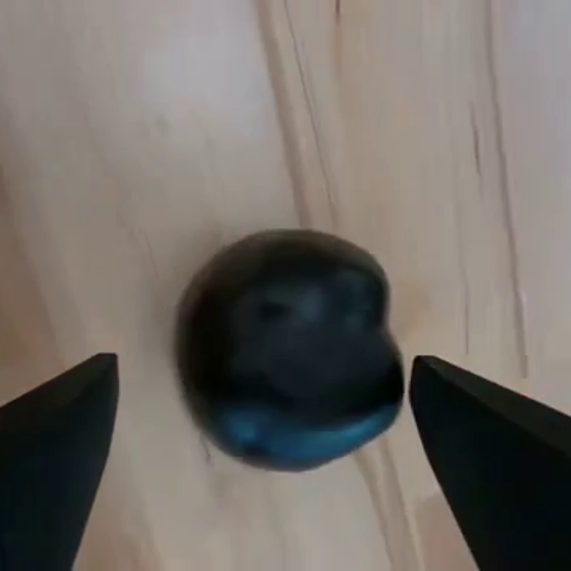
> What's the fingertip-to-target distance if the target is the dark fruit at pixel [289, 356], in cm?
0.9 cm.
